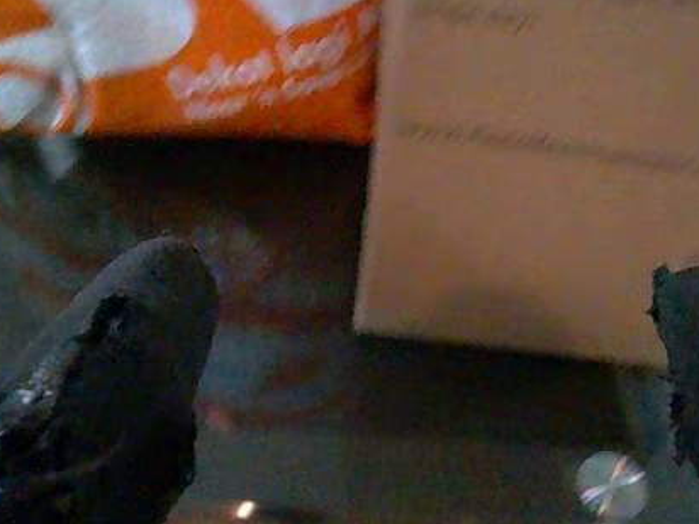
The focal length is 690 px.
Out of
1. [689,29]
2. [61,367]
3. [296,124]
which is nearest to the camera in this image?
[61,367]

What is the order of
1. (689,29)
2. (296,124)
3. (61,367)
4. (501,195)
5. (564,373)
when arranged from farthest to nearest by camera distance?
(296,124)
(564,373)
(501,195)
(689,29)
(61,367)

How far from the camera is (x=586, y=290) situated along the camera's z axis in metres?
0.292

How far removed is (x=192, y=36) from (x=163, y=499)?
0.316 m

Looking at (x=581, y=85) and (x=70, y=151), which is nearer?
(x=581, y=85)

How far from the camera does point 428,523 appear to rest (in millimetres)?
283

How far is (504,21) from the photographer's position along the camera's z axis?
0.686 feet

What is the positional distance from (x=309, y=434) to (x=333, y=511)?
34 millimetres

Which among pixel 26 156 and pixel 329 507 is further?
pixel 26 156

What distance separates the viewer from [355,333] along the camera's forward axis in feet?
1.111

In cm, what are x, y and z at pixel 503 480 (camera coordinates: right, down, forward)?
(6.5, 9.3, 29.5)

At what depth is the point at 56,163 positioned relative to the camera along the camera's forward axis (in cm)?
41.8

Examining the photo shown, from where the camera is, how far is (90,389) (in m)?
0.069

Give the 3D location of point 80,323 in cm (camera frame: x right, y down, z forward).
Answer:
(-2.8, 0.6, 7.3)

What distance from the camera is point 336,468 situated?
296 mm

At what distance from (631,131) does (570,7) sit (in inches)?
2.09

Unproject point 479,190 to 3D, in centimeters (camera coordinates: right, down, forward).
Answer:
(5.0, -2.7, 25.9)

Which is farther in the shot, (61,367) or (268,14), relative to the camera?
(268,14)

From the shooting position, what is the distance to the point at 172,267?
93 mm

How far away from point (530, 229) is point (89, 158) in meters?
0.280

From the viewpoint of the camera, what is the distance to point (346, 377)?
1.060ft

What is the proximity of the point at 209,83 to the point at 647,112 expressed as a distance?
0.235m
